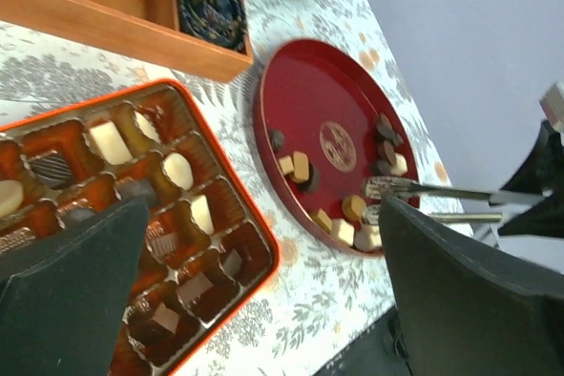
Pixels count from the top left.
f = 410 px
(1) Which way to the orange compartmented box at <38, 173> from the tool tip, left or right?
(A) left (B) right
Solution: A
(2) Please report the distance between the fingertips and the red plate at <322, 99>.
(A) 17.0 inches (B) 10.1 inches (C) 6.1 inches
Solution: A
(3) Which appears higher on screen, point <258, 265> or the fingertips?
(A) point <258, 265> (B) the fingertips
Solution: B
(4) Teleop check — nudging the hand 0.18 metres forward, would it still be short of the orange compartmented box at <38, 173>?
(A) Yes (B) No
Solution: B
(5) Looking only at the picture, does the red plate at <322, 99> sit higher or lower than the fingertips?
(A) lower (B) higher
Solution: B
